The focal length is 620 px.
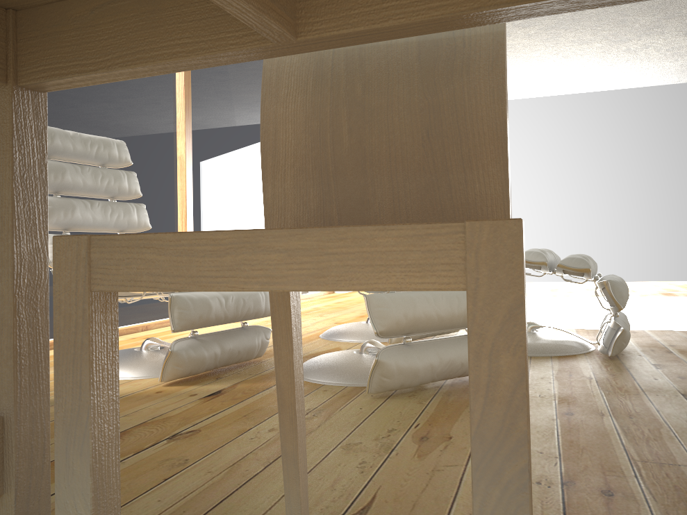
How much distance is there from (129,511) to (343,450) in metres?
0.46

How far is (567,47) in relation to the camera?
20.1 feet

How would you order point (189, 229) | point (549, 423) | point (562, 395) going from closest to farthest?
point (549, 423), point (562, 395), point (189, 229)

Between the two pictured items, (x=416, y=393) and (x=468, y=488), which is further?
(x=416, y=393)

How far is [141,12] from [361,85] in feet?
1.04

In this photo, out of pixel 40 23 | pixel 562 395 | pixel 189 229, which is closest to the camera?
pixel 40 23

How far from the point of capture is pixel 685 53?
20.9 feet

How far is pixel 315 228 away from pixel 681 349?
8.25ft

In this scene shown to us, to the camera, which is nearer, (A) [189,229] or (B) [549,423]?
(B) [549,423]

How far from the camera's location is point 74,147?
8.35 feet

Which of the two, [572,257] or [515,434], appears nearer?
[515,434]

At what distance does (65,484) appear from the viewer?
0.55 meters

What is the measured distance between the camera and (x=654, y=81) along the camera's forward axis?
7.45m

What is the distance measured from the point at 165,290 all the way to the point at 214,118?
4.12 meters

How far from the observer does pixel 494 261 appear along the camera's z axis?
17.0 inches

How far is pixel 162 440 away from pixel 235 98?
147 inches

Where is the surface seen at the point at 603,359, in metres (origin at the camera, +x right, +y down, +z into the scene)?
(0.98, 0.38, 2.34)

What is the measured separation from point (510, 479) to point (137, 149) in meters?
3.50

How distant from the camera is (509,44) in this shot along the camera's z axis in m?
6.00

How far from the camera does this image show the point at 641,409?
160cm

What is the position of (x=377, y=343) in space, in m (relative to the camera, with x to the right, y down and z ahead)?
(0.12, 0.30, 2.19)

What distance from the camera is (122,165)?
281cm

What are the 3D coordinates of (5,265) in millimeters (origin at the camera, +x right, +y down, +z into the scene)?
(-402, 9, 733)
